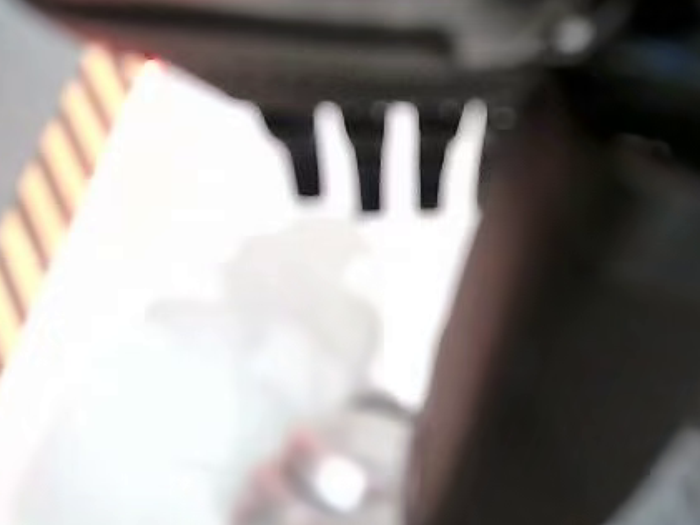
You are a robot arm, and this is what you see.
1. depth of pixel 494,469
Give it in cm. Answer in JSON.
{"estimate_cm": 8}
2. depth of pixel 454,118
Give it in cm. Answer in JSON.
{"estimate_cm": 9}
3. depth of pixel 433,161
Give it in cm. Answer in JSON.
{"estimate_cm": 11}
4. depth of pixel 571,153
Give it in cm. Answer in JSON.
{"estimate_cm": 5}
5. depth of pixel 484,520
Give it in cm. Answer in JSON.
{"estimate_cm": 8}
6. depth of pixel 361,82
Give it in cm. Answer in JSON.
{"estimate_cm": 6}
